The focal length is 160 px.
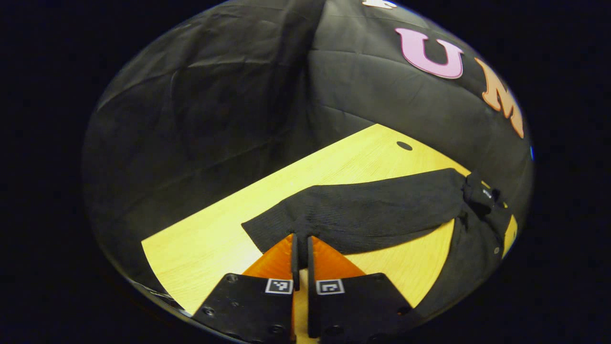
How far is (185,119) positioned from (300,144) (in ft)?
1.933

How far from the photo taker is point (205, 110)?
0.329 metres

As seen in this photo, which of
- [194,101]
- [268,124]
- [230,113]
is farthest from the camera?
[268,124]

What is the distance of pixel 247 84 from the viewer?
395 mm

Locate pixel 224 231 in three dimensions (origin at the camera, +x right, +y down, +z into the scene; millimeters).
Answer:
(-89, 71, 136)

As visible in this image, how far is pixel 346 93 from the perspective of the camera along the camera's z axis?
1.982 feet

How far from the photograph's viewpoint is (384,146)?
13.56 inches

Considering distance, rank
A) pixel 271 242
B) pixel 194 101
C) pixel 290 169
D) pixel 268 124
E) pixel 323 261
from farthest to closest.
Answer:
pixel 268 124, pixel 194 101, pixel 290 169, pixel 271 242, pixel 323 261

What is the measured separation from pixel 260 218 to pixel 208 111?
1.303ft

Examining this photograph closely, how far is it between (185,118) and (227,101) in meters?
0.146

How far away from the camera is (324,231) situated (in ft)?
0.481

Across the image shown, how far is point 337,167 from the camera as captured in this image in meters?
0.247

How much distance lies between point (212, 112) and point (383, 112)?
65.4 centimetres

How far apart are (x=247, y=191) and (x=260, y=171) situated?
1.506 ft

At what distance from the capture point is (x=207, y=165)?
1.368ft

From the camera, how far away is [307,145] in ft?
2.746

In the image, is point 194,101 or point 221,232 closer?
point 221,232

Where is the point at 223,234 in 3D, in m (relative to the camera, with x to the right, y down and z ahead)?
(-0.089, 0.074, 0.133)

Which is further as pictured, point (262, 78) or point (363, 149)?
point (262, 78)

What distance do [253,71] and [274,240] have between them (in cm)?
54.7

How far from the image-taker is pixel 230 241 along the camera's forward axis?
128 mm

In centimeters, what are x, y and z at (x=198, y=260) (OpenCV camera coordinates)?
(-11.0, 10.0, 10.0)

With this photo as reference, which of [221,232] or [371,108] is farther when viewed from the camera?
[371,108]
